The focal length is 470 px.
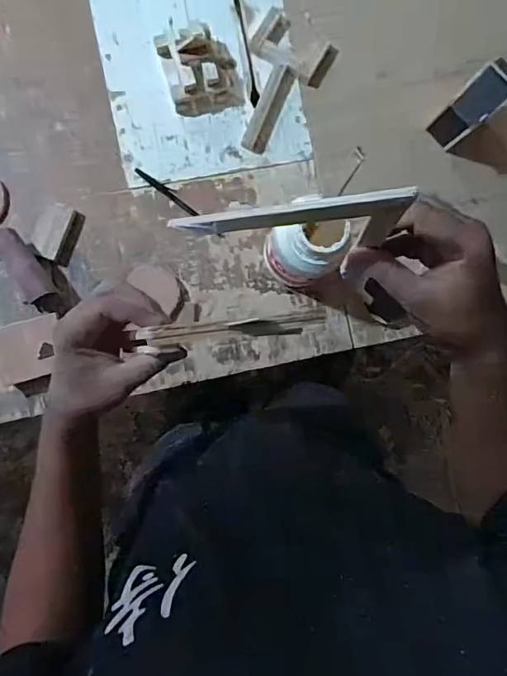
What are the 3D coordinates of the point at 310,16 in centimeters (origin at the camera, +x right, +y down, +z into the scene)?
(8.3, -47.4, 69.8)

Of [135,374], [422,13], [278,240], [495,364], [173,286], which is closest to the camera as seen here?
[495,364]

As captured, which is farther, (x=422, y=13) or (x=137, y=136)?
(x=422, y=13)

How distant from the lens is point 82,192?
65.1 cm

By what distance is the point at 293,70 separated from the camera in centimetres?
69.1

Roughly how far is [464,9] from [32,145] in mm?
664

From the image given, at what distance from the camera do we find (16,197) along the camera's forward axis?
64.3 centimetres

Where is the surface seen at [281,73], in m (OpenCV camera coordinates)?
(0.041, -0.378, 0.680)

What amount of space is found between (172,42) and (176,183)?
6.90 inches

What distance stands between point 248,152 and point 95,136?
21.6 cm

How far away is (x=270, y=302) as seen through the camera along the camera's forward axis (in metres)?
0.68

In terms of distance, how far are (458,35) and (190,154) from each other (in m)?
0.46

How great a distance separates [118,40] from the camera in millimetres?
666

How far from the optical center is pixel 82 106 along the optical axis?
660 millimetres

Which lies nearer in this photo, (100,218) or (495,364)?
(495,364)

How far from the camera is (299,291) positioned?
696 millimetres

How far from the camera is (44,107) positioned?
2.152 ft

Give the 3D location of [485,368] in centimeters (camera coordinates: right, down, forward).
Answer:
(17.1, 2.2, 34.9)

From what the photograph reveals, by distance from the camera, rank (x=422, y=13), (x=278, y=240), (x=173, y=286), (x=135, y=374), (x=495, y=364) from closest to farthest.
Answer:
(x=495, y=364) → (x=135, y=374) → (x=278, y=240) → (x=173, y=286) → (x=422, y=13)

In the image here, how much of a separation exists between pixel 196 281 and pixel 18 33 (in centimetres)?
41.5

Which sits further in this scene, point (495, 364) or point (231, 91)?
point (231, 91)

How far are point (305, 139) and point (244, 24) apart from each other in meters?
0.19

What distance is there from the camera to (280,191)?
0.69 m
